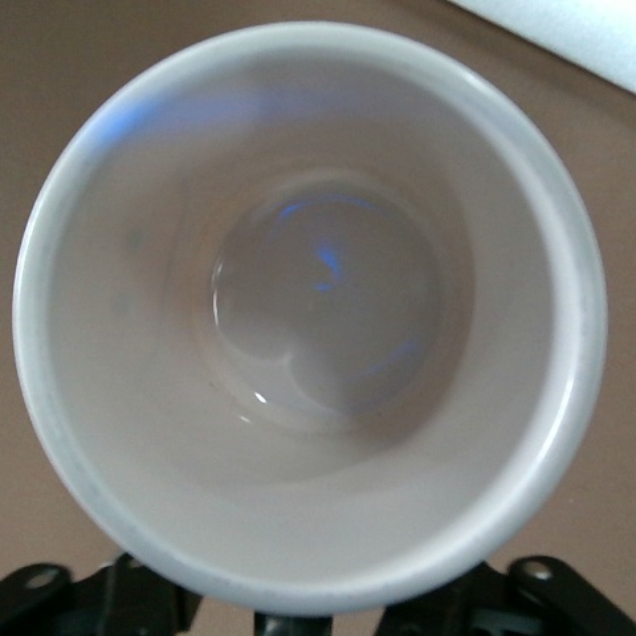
Input: Along the gripper's pointing direction, how far is the fingertip plane from the cup near 310,297?
Output: Approx. 10 mm
Input: the move, not forward, that aims the claw at the cup near 310,297?
Output: Right 2 mm, up 66 mm
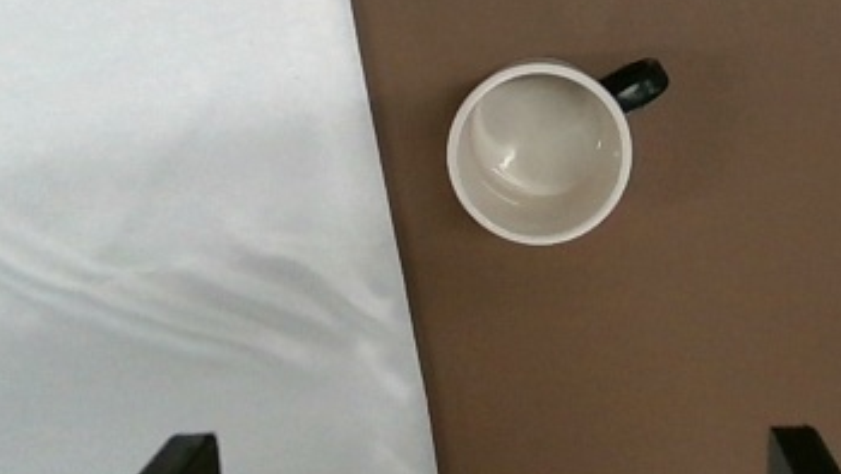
Input: Along the gripper's pointing direction, how far is the fingertip plane from the cup near 539,147?
Output: Approx. 402 mm
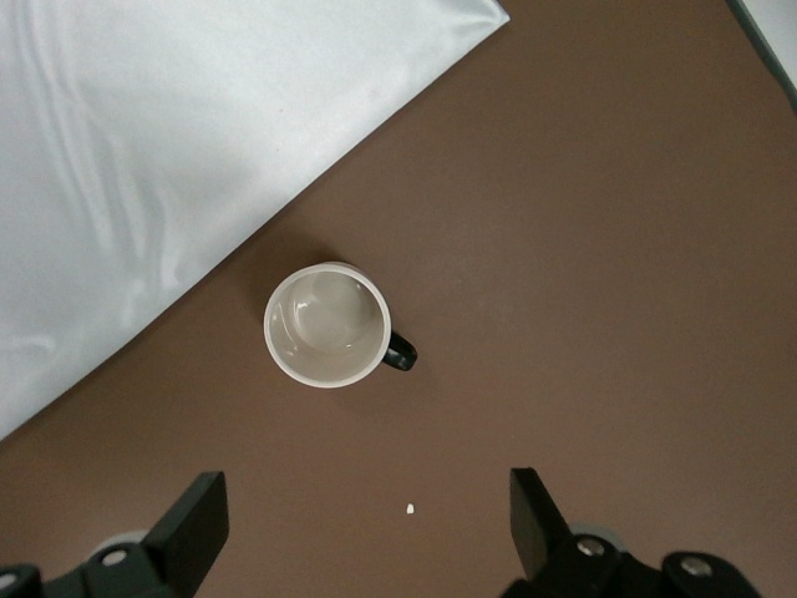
Input: Along the gripper's pointing direction, how far is the fingertip plane from the mug near 328,330?
Output: Approx. 287 mm
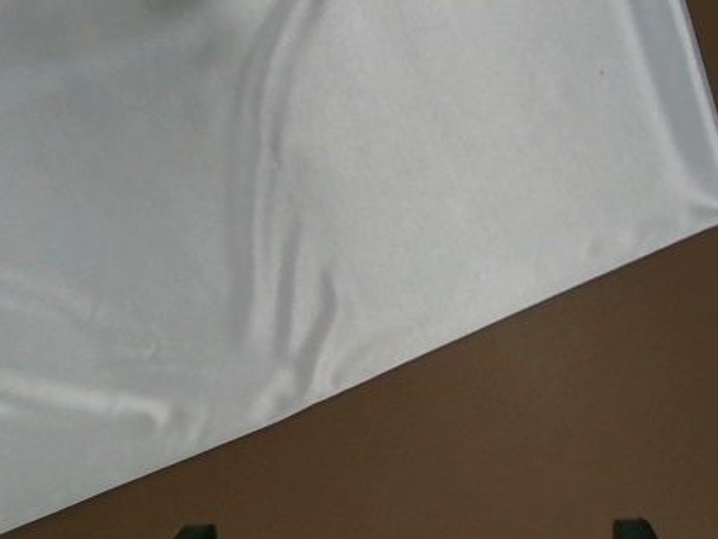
Input: Along the gripper's pointing direction, how far is the fingertip plane from the cloth near 228,172?
Output: Approx. 337 mm
